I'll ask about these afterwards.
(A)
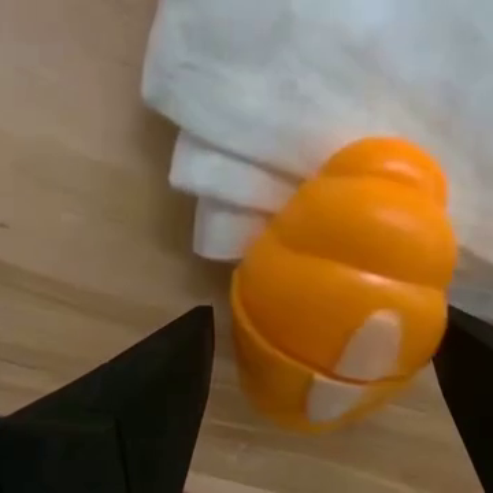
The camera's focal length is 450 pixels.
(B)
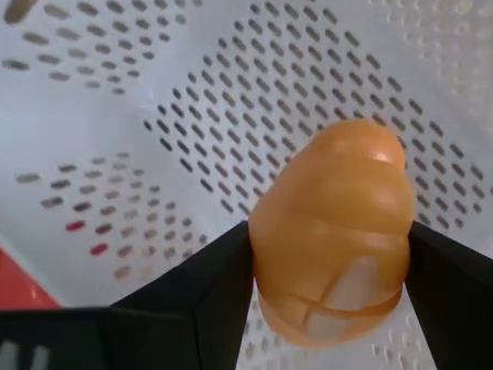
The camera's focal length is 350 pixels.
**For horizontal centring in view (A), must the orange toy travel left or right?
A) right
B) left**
B

